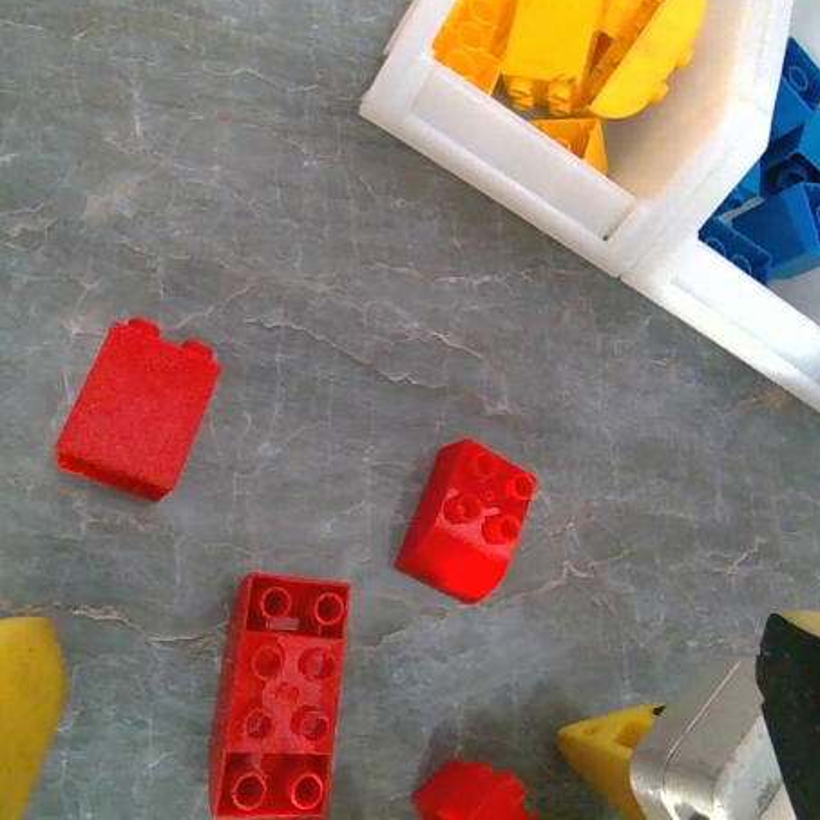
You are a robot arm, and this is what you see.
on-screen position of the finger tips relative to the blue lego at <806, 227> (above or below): below
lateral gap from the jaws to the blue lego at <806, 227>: 177 millimetres right
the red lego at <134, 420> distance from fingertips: 121 millimetres
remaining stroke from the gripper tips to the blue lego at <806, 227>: 247 millimetres
